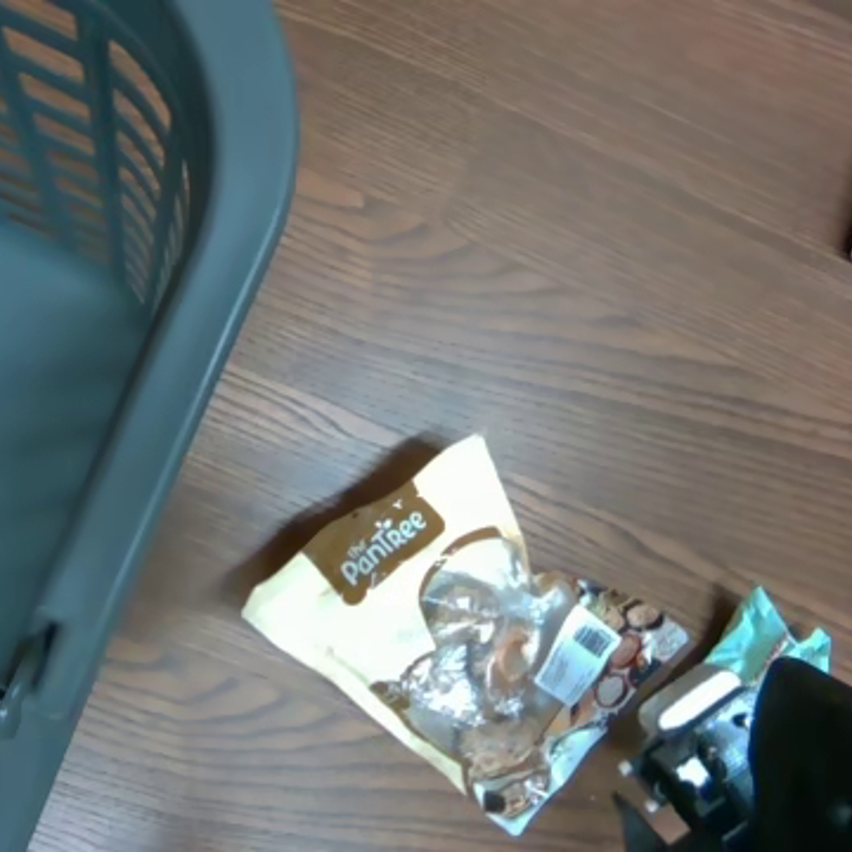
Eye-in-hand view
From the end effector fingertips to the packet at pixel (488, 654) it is 13.7 inches.
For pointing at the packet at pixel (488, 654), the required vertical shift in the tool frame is down.
